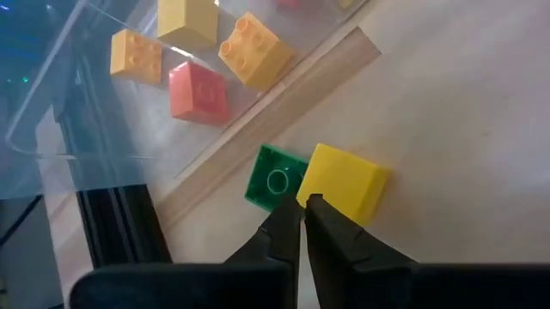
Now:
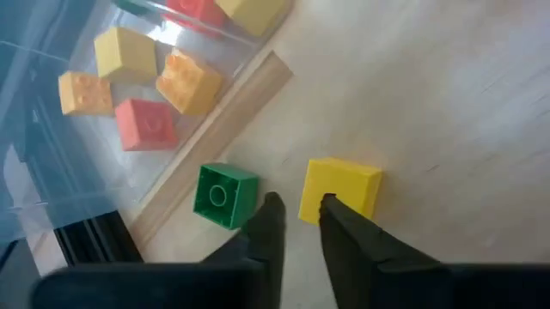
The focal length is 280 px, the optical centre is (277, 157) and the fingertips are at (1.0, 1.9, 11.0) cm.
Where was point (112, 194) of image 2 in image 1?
[145, 165]
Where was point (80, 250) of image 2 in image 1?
[101, 223]
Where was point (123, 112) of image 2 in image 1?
[177, 75]
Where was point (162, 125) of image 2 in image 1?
[215, 97]
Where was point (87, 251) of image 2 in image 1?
[107, 226]
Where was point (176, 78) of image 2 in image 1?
[244, 44]
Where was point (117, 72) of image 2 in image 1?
[177, 33]
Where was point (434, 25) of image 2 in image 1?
out of view
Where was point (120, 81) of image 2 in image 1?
[177, 45]
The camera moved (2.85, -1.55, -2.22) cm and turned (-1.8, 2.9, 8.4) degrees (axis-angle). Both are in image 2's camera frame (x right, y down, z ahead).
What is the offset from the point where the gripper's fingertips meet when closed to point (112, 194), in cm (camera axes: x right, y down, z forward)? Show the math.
Same point in image 1: (145, 165)
Lens distortion: small
Corrected for the turn = (145, 165) rotated by (1.8, -2.9, -8.4) degrees = (130, 177)
Shift in x = 130 - 112 = 18 px
Pixels from centre = 130 - 277 = -147 px
Depth = (focal length × move right - pixels from centre × move ahead) / shift = (280 × 2.85 - (-147) × (-2.22)) / 18 = (798 - 326.34) / 18 = 471.66 / 18 = 26.2 cm
Right of the camera ≈ -15.7 cm
Down from the camera ≈ 3.5 cm
Offset = (right, down, depth) - fingertips = (-15.7, 3.5, 26.2) - (1.0, 1.9, 11.0) = (-16.7, 1.6, 15.2) cm
Between the fingers? no
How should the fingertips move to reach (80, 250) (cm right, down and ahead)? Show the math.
Same point in image 1: (101, 223)
Lens distortion: small, but there's too little parallax to triangulate reliably
Estimated depth ≈ 26.3 cm
Right of the camera ≈ -18.8 cm
Down from the camera ≈ 8.9 cm
Offset = (right, down, depth) - fingertips = (-18.8, 8.9, 26.3) - (1.0, 1.9, 11.0) = (-19.8, 7.0, 15.3) cm
Between the fingers? no
